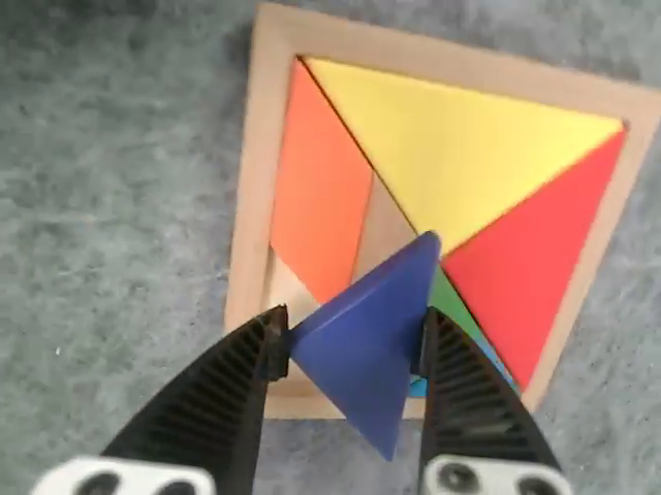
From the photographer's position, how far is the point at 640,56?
0.479ft

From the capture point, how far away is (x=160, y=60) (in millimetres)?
117

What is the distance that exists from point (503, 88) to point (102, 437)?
0.165 m

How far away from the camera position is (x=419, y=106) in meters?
0.127

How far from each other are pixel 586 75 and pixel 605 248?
66mm

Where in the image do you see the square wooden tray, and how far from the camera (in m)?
[248, 206], 0.127 m

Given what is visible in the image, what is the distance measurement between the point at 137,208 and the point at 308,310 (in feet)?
0.185

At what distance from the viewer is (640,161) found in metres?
0.149

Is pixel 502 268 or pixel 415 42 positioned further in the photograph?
pixel 502 268

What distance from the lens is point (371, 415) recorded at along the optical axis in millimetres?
130

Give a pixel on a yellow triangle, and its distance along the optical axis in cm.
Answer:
(453, 155), 13.4 cm

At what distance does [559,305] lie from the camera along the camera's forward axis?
16.4 cm

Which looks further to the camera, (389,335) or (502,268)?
(502,268)

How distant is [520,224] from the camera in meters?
0.148

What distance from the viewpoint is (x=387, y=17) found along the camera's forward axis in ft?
0.411

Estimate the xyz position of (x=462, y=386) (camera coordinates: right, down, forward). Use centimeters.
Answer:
(2.5, 2.9, 9.7)

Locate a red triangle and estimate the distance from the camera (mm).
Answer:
[537, 248], 153 mm

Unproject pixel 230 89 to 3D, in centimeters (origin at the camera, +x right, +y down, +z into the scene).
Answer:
(-2.9, -4.2, 12.3)

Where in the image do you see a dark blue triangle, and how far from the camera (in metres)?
(362, 341), 0.119 metres

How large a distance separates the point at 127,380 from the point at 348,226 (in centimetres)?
8.5

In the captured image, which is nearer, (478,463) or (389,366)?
(478,463)
